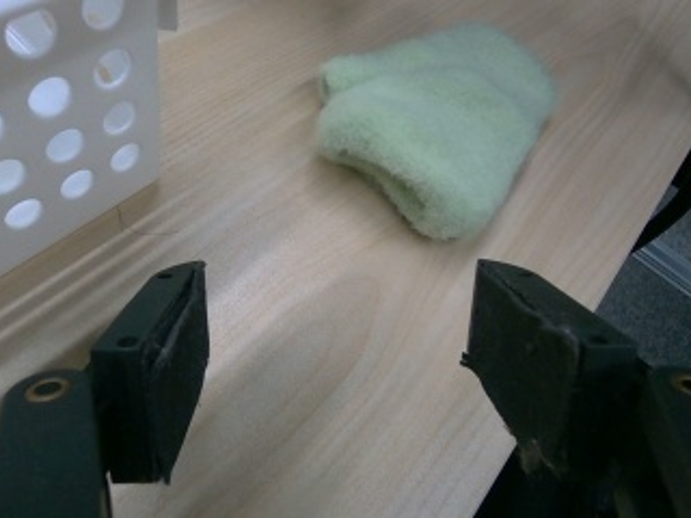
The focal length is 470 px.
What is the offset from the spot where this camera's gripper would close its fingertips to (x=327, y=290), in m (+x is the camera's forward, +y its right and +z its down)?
(0.034, -0.006, 0.002)

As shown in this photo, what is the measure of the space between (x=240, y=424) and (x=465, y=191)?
3.90 inches

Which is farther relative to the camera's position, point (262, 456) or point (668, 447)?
point (262, 456)

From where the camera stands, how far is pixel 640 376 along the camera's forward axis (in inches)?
2.73

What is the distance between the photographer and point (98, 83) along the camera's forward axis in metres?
0.098

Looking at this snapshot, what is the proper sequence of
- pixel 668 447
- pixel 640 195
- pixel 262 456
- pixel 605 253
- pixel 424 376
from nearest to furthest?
pixel 668 447, pixel 262 456, pixel 424 376, pixel 605 253, pixel 640 195

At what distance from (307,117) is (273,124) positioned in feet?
0.049

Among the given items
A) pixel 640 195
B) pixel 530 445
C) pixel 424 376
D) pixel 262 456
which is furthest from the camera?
pixel 640 195

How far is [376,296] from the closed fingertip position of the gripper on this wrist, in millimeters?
39

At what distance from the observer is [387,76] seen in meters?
0.179

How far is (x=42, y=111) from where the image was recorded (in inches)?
3.62

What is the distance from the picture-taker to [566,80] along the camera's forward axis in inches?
9.54

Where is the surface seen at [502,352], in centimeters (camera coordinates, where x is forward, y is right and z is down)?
(8.8, 2.8, 1.7)

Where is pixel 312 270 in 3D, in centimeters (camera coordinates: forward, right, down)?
(15.0, -1.1, 0.4)

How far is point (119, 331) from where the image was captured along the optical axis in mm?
68

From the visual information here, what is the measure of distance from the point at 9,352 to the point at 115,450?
0.072m

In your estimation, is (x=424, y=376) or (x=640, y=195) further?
(x=640, y=195)

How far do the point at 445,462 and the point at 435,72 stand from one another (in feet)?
0.458

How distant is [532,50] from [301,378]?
0.697 feet

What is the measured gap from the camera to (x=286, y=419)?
125mm

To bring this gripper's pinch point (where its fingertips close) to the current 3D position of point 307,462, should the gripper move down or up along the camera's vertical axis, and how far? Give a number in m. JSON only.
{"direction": "down", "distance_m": 0.046}

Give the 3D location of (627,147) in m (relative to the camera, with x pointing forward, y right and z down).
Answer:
(0.227, 0.129, -0.051)

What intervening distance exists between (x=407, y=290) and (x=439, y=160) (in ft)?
0.143

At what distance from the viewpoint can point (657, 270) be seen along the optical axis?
1.092 metres

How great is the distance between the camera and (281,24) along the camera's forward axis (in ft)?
0.680

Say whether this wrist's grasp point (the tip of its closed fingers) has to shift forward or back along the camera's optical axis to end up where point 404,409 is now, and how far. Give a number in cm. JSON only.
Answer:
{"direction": "forward", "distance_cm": 2.2}

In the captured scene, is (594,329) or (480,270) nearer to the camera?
(594,329)
